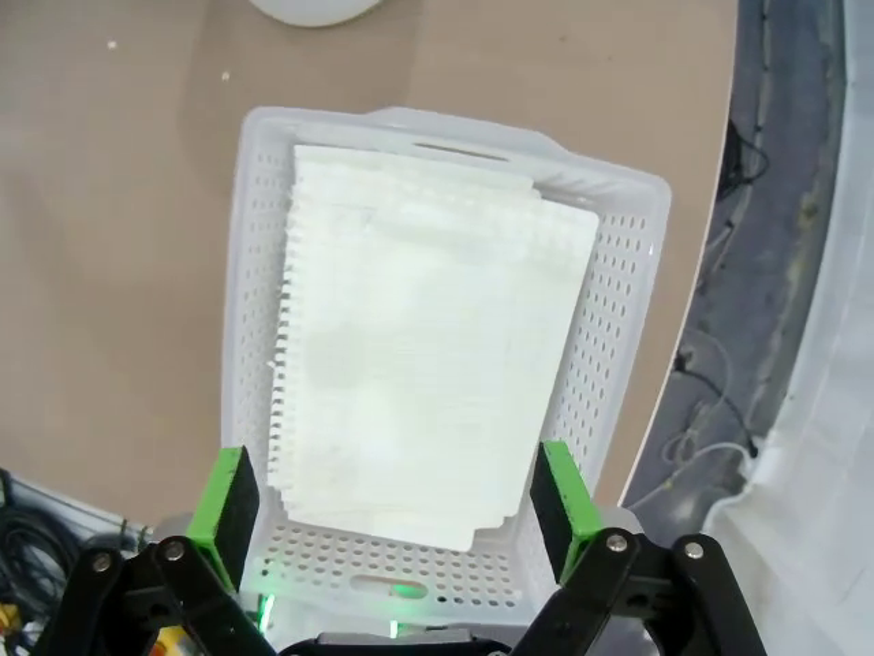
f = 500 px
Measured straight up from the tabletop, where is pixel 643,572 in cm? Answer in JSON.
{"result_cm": 23.6}
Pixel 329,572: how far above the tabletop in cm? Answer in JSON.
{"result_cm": 5.1}
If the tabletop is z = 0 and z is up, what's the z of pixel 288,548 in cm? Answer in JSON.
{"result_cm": 3.5}
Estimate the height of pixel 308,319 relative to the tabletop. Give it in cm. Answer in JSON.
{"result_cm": 1.6}
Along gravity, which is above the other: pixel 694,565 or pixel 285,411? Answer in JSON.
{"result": "pixel 694,565"}
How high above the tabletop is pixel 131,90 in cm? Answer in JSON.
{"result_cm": 0.0}
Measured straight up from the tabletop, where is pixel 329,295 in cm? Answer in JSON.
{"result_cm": 1.5}
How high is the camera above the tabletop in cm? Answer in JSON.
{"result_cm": 30.6}
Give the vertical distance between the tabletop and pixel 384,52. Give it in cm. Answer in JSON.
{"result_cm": 0.0}
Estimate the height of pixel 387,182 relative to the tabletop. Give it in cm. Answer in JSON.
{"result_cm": 2.0}
